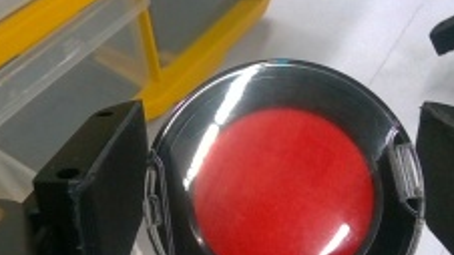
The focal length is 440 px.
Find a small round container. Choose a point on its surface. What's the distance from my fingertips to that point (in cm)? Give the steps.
Where the fingertips would meet: at (272, 152), depth ≈ 10.8 cm
Small round container: at (284, 203), depth ≈ 9.0 cm
Ahead = object depth - fingertip depth = 9.0 - 10.8 = -1.8 cm
Right of the fingertips ≈ 0.2 cm
Down from the fingertips ≈ 1.1 cm
Straight-line distance = √(ahead² + right² + down²) = √((-1.8)² + 0.2² + 1.1²) = 2.1 cm
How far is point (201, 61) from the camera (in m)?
0.323
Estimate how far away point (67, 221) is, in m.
0.076
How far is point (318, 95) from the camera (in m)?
0.094
